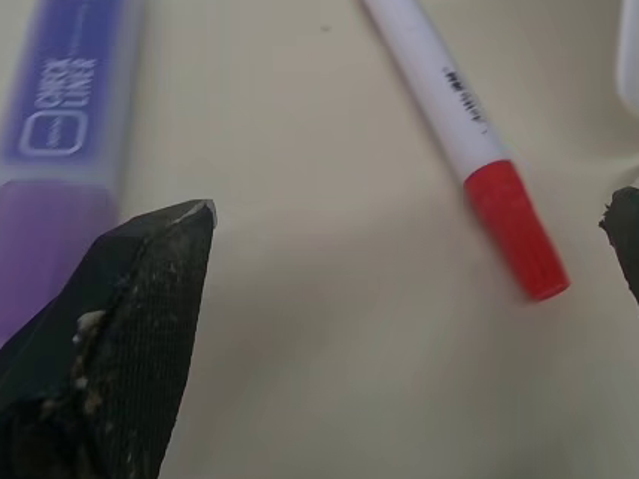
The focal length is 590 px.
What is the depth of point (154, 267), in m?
0.075
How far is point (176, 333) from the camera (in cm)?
8.2
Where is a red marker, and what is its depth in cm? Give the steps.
Position in the image: (450, 125)
Endpoints: (427, 123), (475, 98)
Span in the image = sqrt((475 - 427)^2 + (123 - 98)^2) = 54 px
Actual span ≈ 1.5 cm
Depth = focal length * actual span / span in the image = 590 * 1.5 / 54 = 16.4 cm
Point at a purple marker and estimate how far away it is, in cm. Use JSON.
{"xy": [42, 149], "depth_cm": 12.8}
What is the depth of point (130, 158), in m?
0.159
